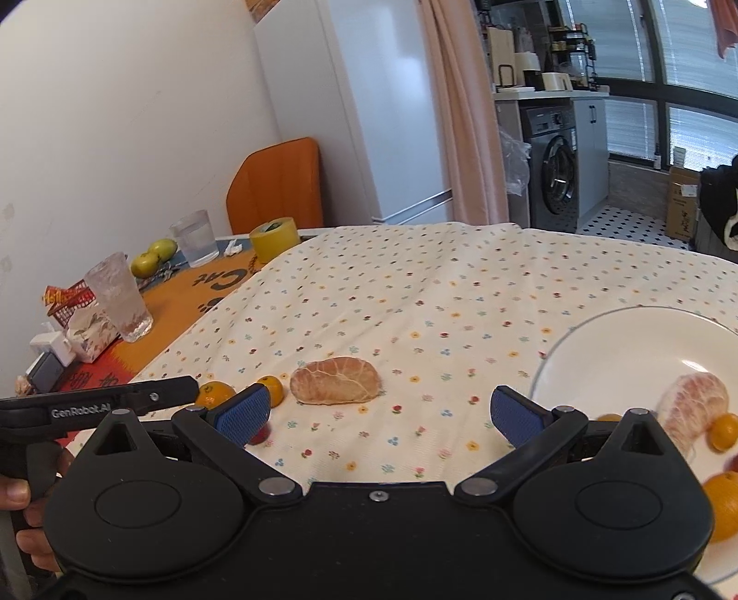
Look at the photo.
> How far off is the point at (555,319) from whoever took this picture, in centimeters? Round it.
Close to 28cm.
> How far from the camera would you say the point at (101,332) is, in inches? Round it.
It's 16in away.
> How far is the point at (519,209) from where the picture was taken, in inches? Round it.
That's 57in.
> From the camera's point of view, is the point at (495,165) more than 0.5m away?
Yes
